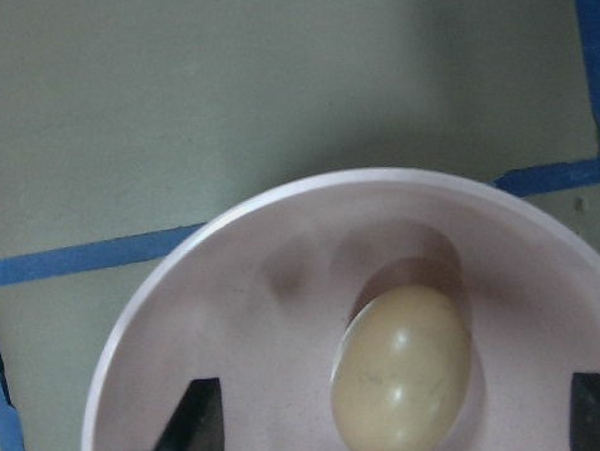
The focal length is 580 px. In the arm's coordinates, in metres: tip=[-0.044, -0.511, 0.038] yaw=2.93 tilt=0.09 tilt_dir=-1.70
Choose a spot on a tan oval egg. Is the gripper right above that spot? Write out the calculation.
Tan oval egg: at (401, 373)
Spot straight below the gripper: (388, 370)
Offset right in the image: about 0.004 m
Offset up in the image: about -0.001 m
Image right, in the arm's axes = (cos(yaw), sin(yaw)) = (cos(2.93), sin(2.93)) = (-0.978, 0.210)
Image up, in the arm's axes = (-sin(yaw), cos(yaw)) = (-0.210, -0.978)
Move = offset right * image right + offset up * image up = 0.004 * (-0.978, 0.210) + (-0.001) * (-0.210, -0.978) = (-0.004, 0.002) m
Target = tip + move = (-0.044, -0.511) + (-0.004, 0.002) = (-0.048, -0.509) m
Distance to move = sqrt((-0.004)^2 + 0.002^2) = 0.004 m
Lined up (within 0.02 m)? 0.004 < 0.02, so yes
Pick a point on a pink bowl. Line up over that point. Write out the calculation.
Pink bowl: at (250, 304)
Spot straight below the gripper: (388, 370)
Offset right in the image: about -0.046 m
Offset up in the image: about 0.017 m
Image right, in the arm's axes = (cos(yaw), sin(yaw)) = (cos(2.93), sin(2.93)) = (-0.978, 0.210)
Image up, in the arm's axes = (-sin(yaw), cos(yaw)) = (-0.210, -0.978)
Move = offset right * image right + offset up * image up = -0.046 * (-0.978, 0.210) + 0.017 * (-0.210, -0.978) = (0.041, -0.026) m
Target = tip + move = (-0.044, -0.511) + (0.041, -0.026) = (-0.003, -0.537) m
Distance to move = sqrt(0.041^2 + (-0.026)^2) = 0.049 m
Already lined up (within 0.02 m)? 0.049 >= 0.02, so no
